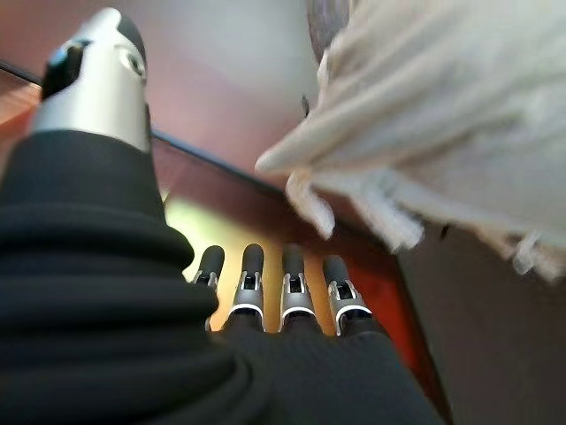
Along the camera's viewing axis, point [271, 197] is 91 cm out.
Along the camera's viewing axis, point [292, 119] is 89 cm out.
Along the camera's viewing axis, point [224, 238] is 73 cm out.
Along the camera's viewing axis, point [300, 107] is 86 cm out.
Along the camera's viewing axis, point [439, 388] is 72 cm out.
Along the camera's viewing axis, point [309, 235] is 87 cm out.
